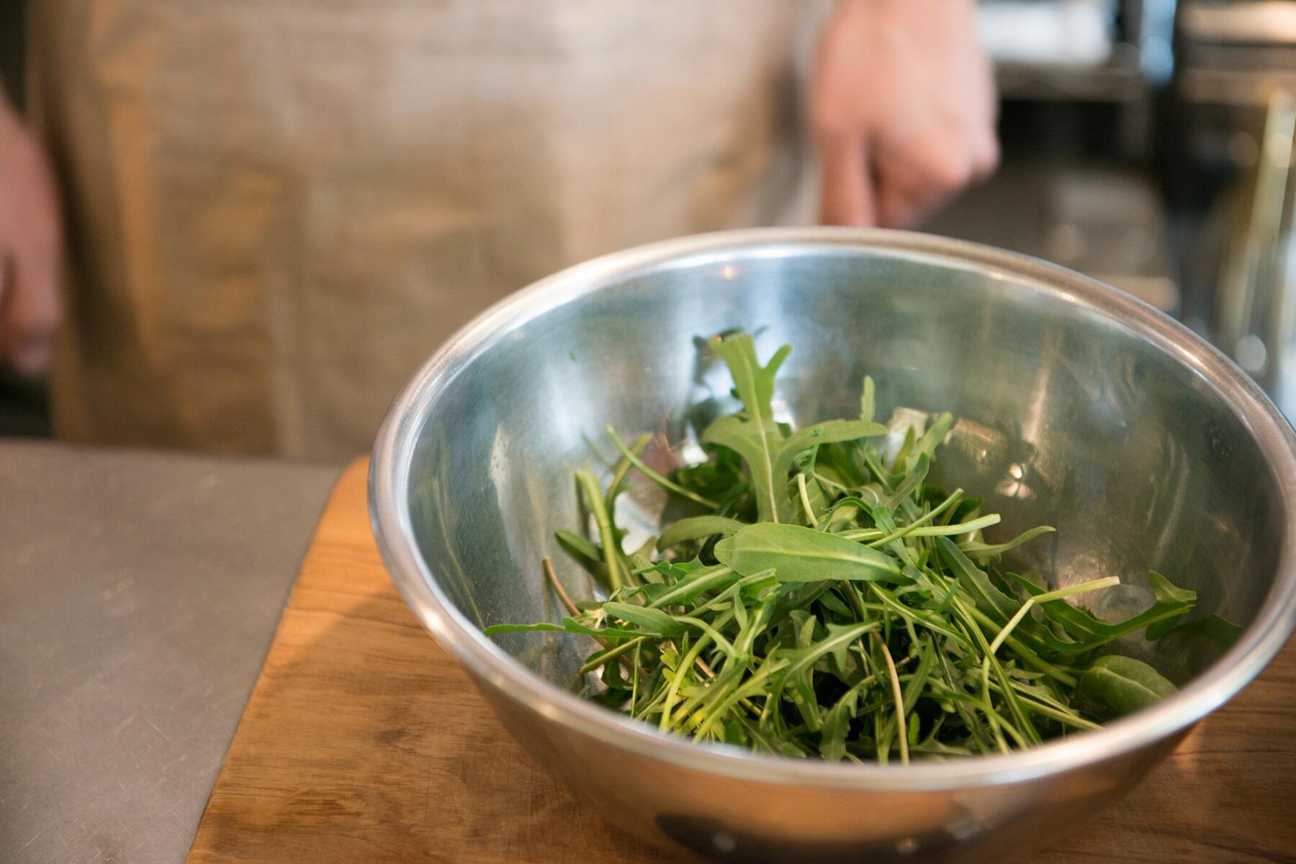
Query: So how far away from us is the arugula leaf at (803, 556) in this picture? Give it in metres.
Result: 0.492 m
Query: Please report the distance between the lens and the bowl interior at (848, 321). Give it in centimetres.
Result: 60.3 cm
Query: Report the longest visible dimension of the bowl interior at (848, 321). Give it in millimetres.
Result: 279 mm
